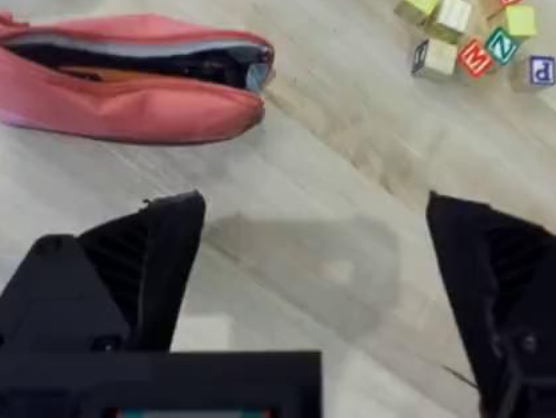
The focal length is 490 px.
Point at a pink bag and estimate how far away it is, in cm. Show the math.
Location: (126, 78)
Edge pixels: (108, 137), (109, 17)
Size in pixels = √((109 - 108)² + (137 - 17)²) = 120 px
Physical size ≈ 8.9 cm
Distance = focal length · physical size / size in pixels = 490 · 8.9 / 120 = 36.3 cm
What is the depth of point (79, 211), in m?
0.41
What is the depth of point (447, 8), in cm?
46.7
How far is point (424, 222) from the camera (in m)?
0.47
